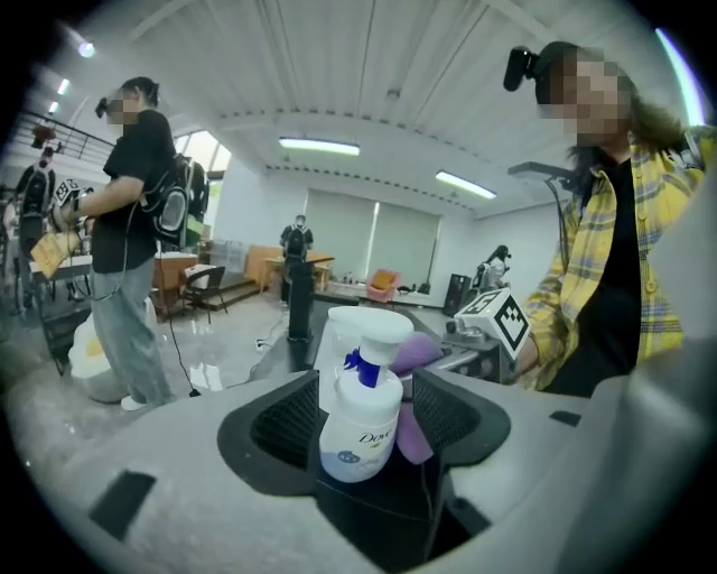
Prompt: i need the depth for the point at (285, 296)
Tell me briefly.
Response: Depth: 262 cm.

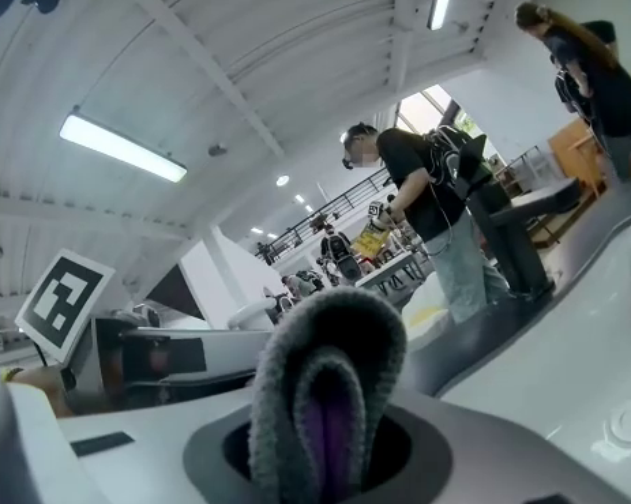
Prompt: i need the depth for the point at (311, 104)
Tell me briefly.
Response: Depth: 237 cm.

